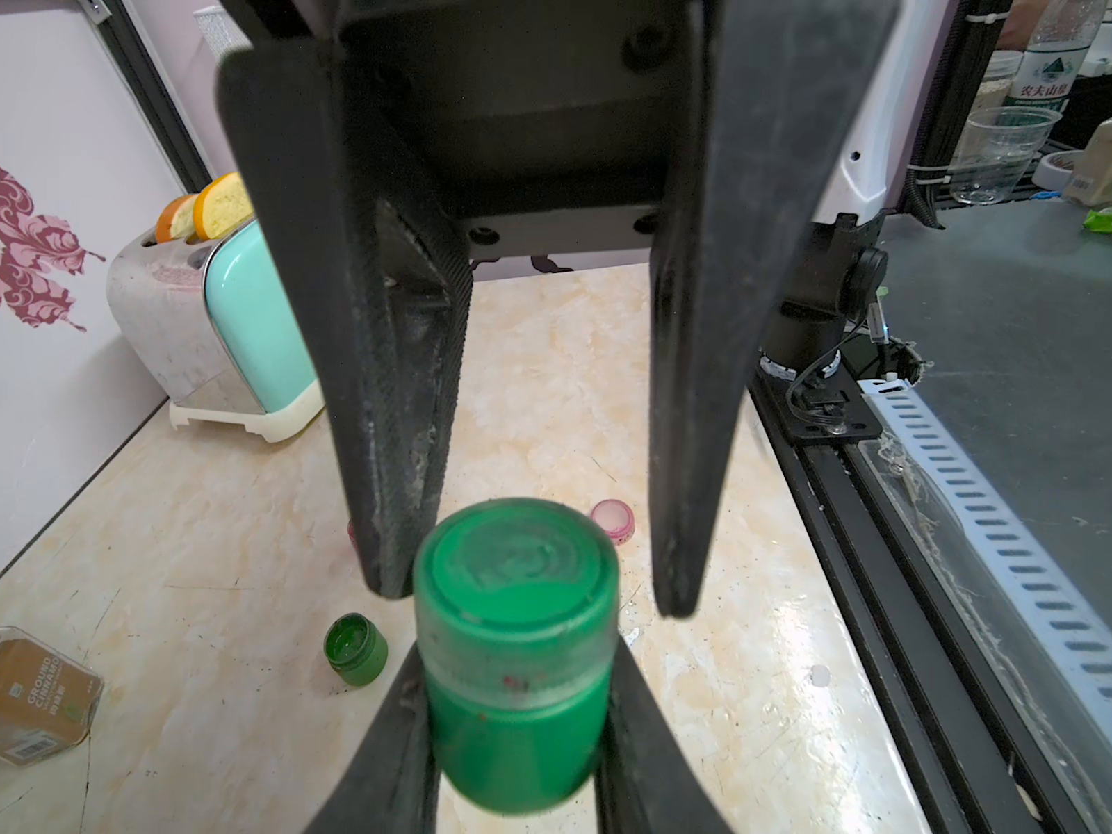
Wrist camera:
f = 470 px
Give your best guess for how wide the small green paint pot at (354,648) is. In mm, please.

44 mm

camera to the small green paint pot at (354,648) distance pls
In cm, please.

30.8 cm

